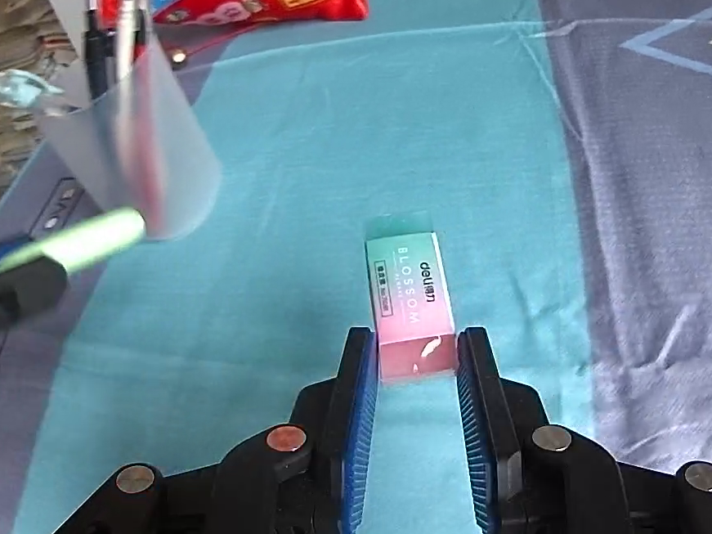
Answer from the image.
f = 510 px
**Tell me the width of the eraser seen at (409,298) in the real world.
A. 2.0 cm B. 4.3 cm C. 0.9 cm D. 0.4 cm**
A

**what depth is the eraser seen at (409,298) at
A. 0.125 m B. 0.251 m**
A

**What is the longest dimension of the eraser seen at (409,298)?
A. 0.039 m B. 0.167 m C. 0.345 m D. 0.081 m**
A

